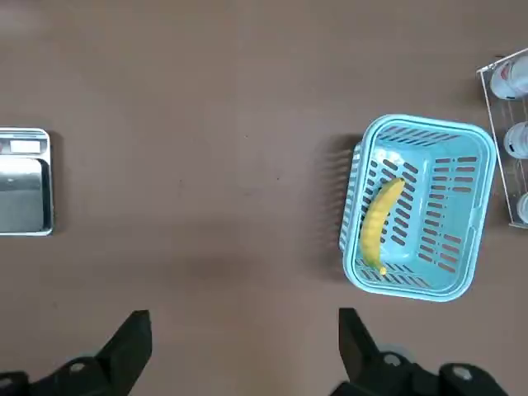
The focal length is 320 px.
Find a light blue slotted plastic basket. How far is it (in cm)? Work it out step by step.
Pixel: (474, 206)
Edge pixels: (401, 296), (430, 119)
Span in the image = √((430 - 401)² + (296 - 119)²) = 179 px
Actual span ≈ 27.3 cm
Distance = focal length × actual span / span in the image = 320 × 27.3 / 179 = 48.8 cm
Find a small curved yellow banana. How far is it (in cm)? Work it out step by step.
Pixel: (379, 222)
Edge pixels: (370, 266), (388, 183)
Span in the image = √((388 - 370)² + (266 - 183)²) = 85 px
Actual span ≈ 15.6 cm
Distance = focal length × actual span / span in the image = 320 × 15.6 / 85 = 58.7 cm
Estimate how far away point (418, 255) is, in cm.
61.7
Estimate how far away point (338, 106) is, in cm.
61.7
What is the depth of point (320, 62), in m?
0.611
